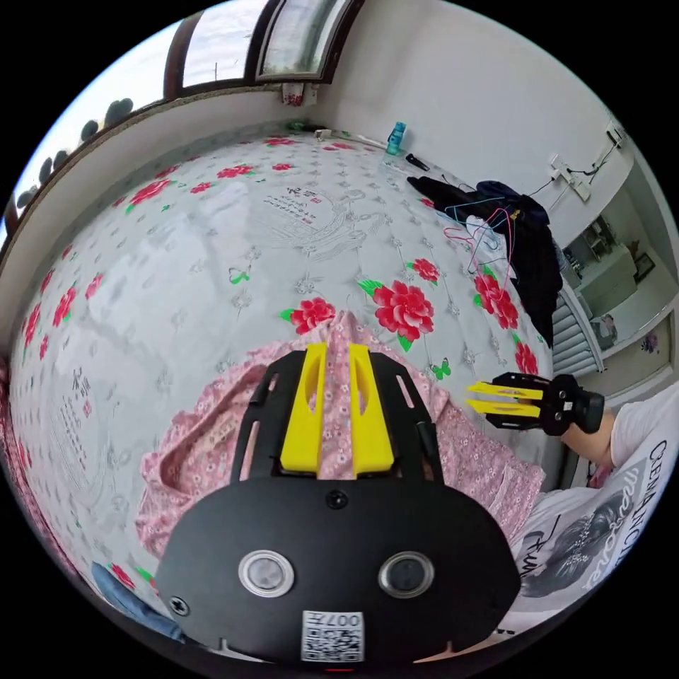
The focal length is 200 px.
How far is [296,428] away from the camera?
71 millimetres

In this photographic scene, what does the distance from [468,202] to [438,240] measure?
300 millimetres

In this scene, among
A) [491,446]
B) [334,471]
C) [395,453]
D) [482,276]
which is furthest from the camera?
[482,276]

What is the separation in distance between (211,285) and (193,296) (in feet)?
0.12

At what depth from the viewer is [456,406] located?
0.29m

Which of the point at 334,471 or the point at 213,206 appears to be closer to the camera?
the point at 334,471

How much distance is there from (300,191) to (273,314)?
16.71 inches

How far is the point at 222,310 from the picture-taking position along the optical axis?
0.28 meters

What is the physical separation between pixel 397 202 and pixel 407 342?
52.0cm

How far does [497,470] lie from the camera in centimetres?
26.2

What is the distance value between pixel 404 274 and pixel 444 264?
156 millimetres

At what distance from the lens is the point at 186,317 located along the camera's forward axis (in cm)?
26.3

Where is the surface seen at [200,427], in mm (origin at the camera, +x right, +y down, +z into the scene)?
(-179, 103, 201)

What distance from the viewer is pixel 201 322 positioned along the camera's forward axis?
0.875ft

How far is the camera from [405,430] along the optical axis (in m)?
0.07

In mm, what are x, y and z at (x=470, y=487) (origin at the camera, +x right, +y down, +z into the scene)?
(218, 240, 243)

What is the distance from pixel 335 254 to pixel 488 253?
57.4 cm

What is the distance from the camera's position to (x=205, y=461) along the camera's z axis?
0.623 ft

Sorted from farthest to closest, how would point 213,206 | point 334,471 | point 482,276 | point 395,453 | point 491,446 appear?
point 482,276, point 213,206, point 491,446, point 334,471, point 395,453

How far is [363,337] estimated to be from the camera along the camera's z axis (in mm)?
292

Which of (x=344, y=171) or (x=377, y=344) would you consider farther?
(x=344, y=171)

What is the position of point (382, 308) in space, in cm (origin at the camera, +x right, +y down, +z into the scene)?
(7.1, -6.8, 34.8)

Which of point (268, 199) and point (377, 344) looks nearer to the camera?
point (377, 344)
